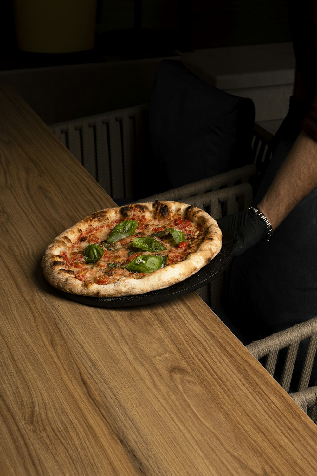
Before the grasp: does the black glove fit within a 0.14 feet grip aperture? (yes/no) no
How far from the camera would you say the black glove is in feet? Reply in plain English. Maybe 4.9 feet.
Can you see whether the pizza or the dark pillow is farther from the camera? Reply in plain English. The dark pillow is the farther one.
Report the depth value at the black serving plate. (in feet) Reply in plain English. Close to 4.0 feet.
